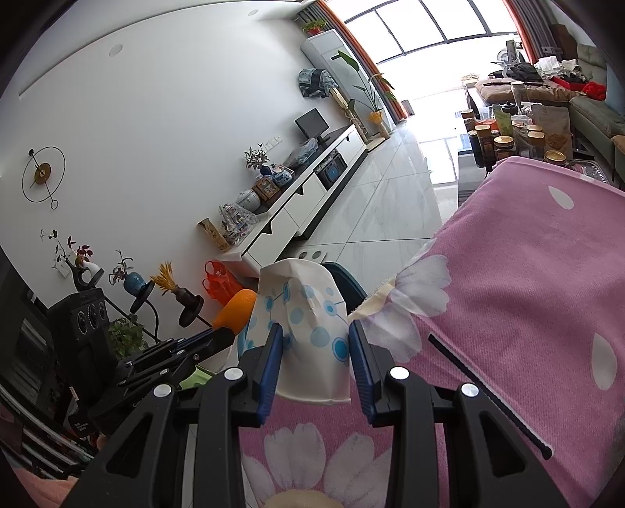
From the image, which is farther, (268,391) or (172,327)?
(172,327)

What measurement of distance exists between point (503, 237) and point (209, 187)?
72.19 inches

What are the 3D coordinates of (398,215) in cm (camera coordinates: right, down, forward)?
(53.6, -35.3, 144.9)

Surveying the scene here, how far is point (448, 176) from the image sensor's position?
56.62 inches

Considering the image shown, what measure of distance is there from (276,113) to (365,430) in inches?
99.21

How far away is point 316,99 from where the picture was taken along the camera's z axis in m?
2.35

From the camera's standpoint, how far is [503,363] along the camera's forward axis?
0.329 feet

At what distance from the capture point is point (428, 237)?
118.6cm

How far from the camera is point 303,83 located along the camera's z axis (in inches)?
84.80

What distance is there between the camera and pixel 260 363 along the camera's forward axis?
0.09 m

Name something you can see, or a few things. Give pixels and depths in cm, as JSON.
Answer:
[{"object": "pink flowered cloth", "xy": [508, 293], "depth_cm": 11.9}, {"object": "peel", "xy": [236, 310], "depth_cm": 21.0}]

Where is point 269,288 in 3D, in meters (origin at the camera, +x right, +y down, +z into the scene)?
(-0.028, 0.011, 0.144)

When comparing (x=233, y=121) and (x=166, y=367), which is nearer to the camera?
(x=166, y=367)

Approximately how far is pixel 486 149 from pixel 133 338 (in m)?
1.90

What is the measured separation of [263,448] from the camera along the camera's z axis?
0.14 metres

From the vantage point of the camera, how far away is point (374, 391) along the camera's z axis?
0.236 ft

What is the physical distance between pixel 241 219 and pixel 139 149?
971 millimetres

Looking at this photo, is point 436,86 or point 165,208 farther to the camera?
point 436,86
